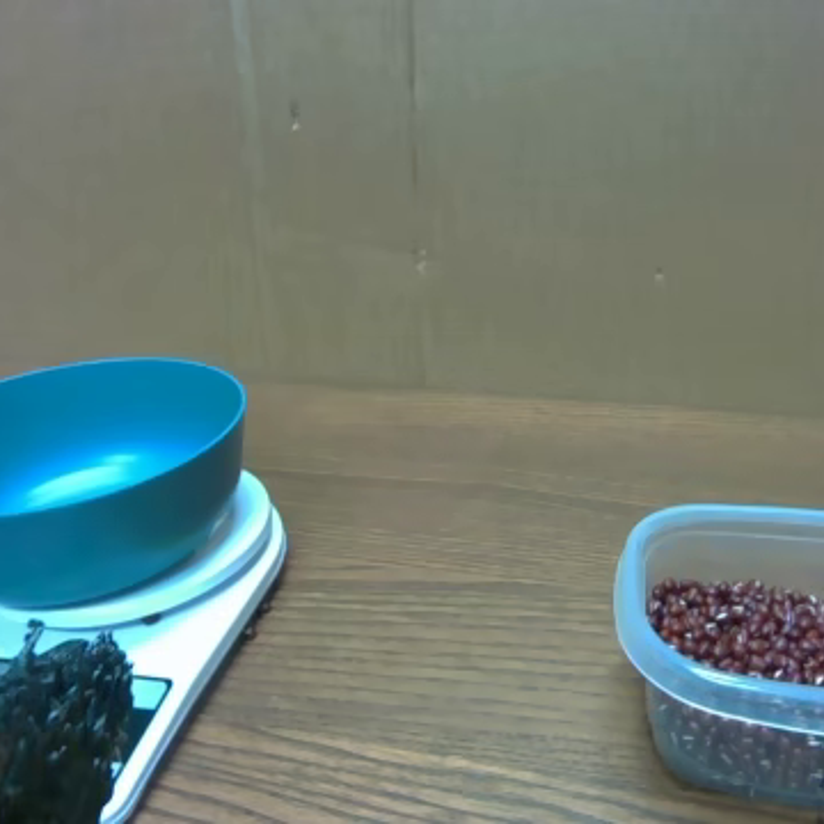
To get the blue bowl at (49, 484) out of the picture by the longest sideways route, do I slide it right or left?
(1) left (2) right
(2) right
Is the blue bowl at (49, 484) lost if only the left half of the frame is kept?
(1) yes (2) no
(2) no
